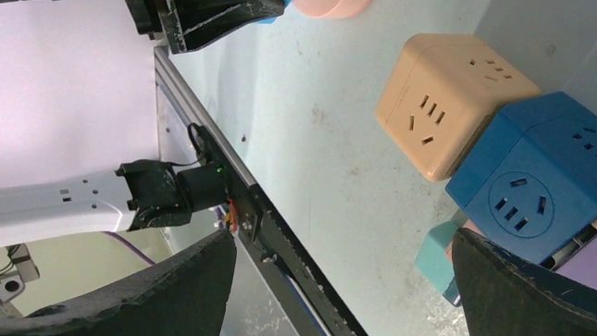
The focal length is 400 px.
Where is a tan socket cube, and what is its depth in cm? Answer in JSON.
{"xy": [453, 80], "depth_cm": 18.6}
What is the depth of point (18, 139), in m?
0.687
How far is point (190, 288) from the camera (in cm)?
10.7
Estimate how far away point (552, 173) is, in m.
0.164
